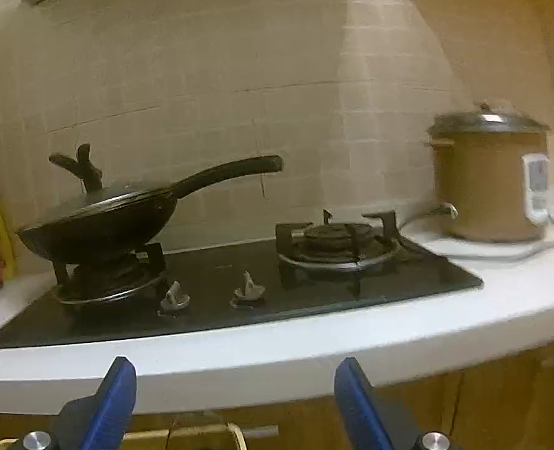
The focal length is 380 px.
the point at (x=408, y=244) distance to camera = 66.0 cm
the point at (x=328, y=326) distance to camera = 40.6 cm
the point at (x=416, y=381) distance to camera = 38.6 cm
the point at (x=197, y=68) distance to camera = 85.3 cm
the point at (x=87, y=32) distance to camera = 80.7 cm
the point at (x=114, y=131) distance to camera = 85.8 cm
